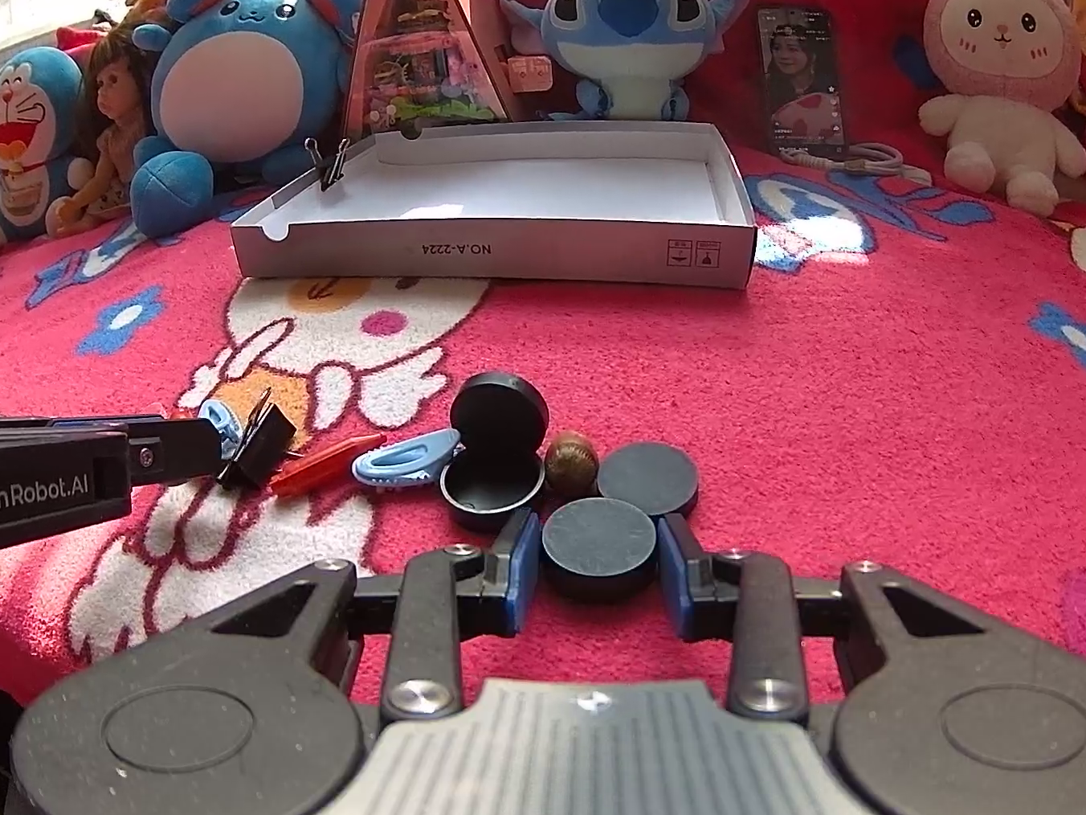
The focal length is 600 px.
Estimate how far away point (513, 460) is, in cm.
19.6
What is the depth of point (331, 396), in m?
0.236
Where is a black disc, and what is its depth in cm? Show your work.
Position in the image: (599, 548)
Edges: (599, 497), (599, 603)
Apparent size = 603 - 497 = 106 px
True size ~ 2.8 cm
Distance = focal length * true size / apparent size = 600 * 2.8 / 106 = 15.8 cm
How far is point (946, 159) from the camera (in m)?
0.467
